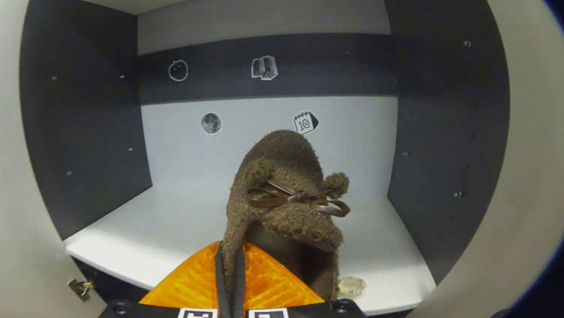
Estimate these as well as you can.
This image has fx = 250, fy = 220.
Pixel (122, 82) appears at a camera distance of 33.9cm.
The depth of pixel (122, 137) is 35.7cm.
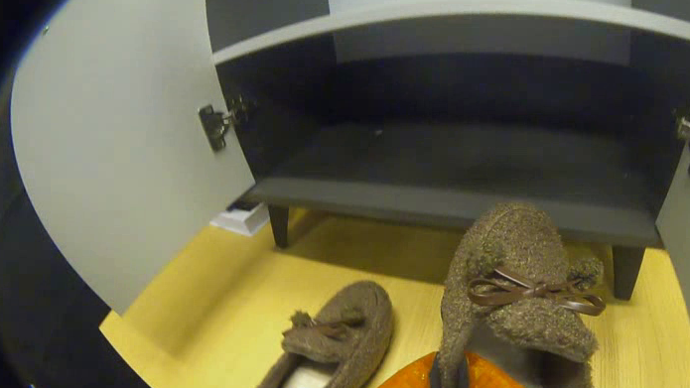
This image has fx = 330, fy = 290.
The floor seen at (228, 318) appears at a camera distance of 36.2cm.
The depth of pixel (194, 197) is 32.1cm.
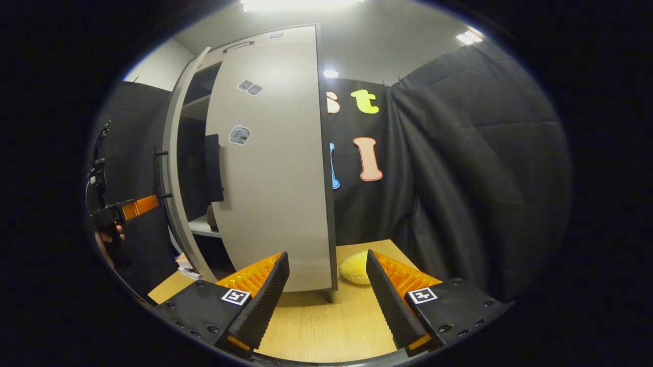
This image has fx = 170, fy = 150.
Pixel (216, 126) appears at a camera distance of 22.9cm.
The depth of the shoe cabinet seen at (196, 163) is 47.0cm.
